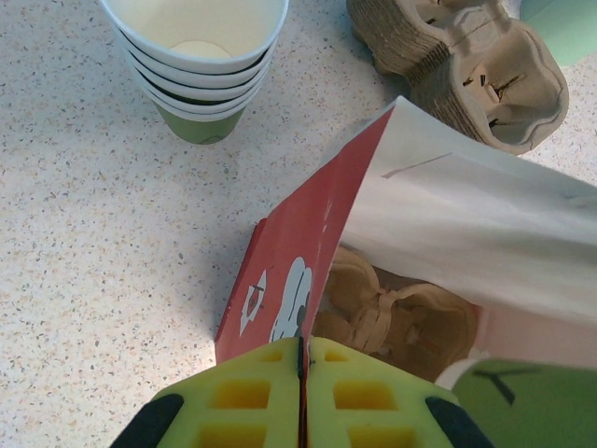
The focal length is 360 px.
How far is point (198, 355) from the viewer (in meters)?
0.309

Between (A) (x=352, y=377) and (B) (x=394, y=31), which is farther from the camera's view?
(B) (x=394, y=31)

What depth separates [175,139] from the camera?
323 mm

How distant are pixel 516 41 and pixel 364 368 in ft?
1.141

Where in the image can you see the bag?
[298, 252]

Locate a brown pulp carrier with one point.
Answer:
(392, 313)

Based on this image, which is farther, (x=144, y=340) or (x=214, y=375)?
(x=144, y=340)

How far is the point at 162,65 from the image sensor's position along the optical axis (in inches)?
6.71

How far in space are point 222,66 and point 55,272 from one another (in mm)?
230

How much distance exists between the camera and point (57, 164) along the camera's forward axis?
29.7 cm

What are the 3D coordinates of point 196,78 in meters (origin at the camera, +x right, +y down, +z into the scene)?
(-0.050, -0.071, 0.177)

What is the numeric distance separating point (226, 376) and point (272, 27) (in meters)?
0.158

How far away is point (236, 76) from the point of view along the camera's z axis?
181mm

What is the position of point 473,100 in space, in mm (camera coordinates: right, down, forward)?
(138, -97, 284)

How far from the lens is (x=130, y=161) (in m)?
0.311

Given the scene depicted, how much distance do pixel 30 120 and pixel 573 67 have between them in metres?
0.591

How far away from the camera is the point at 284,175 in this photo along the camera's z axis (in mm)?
344

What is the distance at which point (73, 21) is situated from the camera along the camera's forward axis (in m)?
0.311
